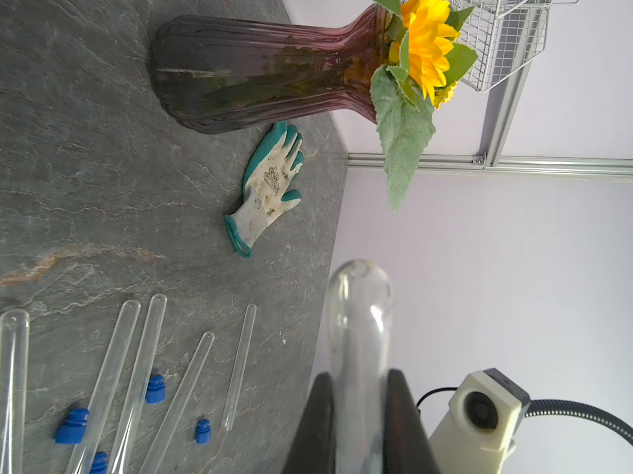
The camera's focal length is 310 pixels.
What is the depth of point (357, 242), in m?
0.835
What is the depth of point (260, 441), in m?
0.510
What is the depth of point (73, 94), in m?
0.222
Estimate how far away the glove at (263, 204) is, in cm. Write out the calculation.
True size ≈ 20.4 cm
Endpoints: (241, 255), (297, 131)
Apparent size = sqrt((297 - 241)^2 + (255 - 131)^2) = 136 px
Depth = focal length * true size / apparent size = 310 * 20.4 / 136 = 46.5 cm
